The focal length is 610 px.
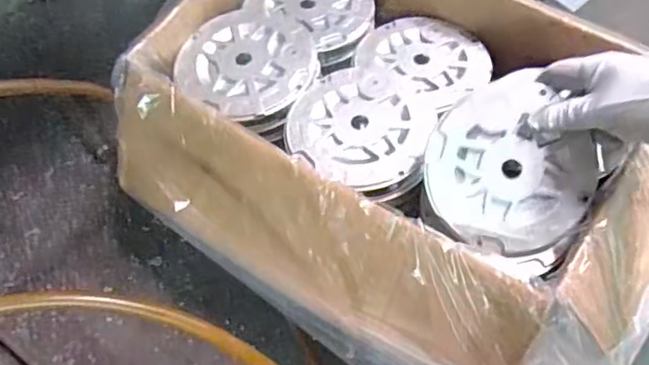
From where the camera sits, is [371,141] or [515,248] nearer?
[515,248]

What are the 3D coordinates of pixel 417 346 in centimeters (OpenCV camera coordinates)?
(7.8, 13.6, 49.3)

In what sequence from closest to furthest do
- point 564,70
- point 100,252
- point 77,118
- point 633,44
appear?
point 564,70 < point 633,44 < point 100,252 < point 77,118

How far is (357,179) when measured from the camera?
52.8cm

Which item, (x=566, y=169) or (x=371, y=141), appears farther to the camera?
(x=371, y=141)

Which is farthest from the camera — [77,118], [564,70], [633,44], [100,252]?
[77,118]

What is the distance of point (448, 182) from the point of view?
489mm

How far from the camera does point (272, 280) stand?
1.823 ft

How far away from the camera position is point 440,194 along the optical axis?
1.610ft

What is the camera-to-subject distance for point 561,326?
0.430m

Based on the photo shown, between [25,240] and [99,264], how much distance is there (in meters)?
0.102

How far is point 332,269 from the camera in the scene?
515 millimetres

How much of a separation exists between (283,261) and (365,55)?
22.8cm

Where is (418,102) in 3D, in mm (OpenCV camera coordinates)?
(89, -74, 565)

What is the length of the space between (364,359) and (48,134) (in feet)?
1.735

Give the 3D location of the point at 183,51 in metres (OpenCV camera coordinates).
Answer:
(-0.138, -0.130, 0.628)

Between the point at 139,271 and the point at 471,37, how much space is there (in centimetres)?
45.1

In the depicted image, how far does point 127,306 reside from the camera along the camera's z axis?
14.48 inches

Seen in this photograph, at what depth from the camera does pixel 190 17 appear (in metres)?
0.629

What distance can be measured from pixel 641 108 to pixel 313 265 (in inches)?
11.24

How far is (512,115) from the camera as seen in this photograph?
478 mm

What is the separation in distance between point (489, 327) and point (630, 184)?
166 millimetres

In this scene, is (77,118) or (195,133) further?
(77,118)
